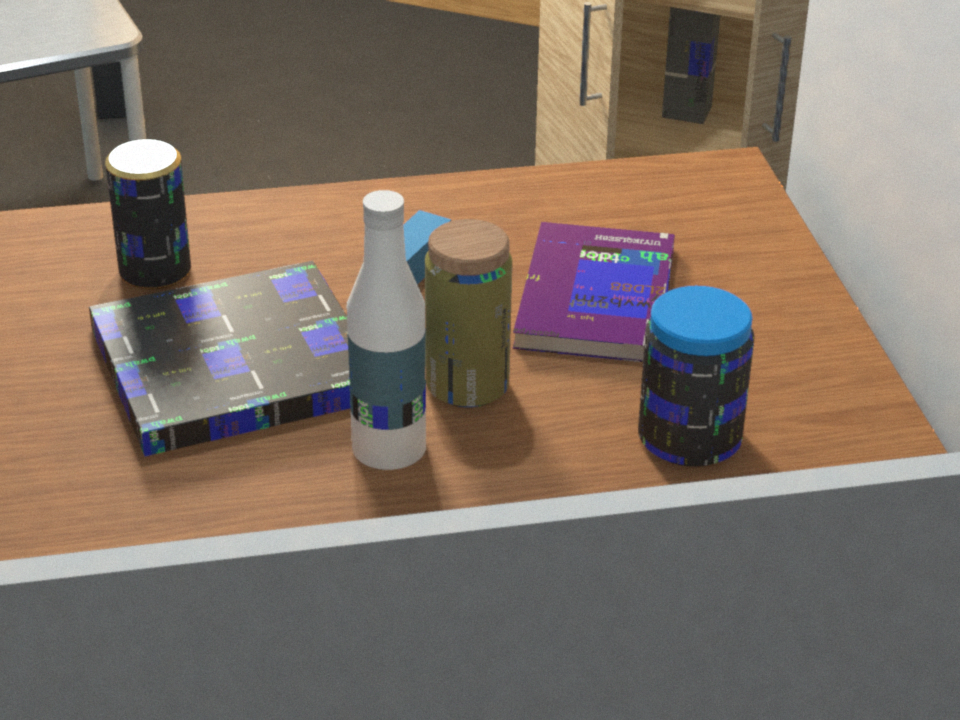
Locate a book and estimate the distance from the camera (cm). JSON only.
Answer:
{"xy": [592, 290], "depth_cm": 166.6}

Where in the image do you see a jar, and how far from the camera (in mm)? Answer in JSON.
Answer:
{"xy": [468, 312], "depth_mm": 1490}

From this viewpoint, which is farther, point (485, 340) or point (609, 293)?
point (609, 293)

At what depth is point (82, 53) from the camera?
2974 mm

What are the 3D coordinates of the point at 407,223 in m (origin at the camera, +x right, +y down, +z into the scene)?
(-0.067, -0.126, 1.720)

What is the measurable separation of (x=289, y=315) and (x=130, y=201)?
0.174m

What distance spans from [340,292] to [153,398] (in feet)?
0.789

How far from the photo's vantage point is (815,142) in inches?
73.42

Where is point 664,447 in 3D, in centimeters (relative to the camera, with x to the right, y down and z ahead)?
(14.7, 7.0, 148.4)

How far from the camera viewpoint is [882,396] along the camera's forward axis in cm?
157.2

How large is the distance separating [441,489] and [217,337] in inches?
10.16

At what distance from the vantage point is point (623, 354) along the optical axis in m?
1.609

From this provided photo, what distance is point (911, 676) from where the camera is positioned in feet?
3.986

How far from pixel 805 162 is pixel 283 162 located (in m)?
1.862

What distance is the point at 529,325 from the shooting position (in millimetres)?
1620

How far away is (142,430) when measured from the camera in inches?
58.40

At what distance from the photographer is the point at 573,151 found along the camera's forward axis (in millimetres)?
2994

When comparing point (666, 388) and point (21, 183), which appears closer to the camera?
point (666, 388)
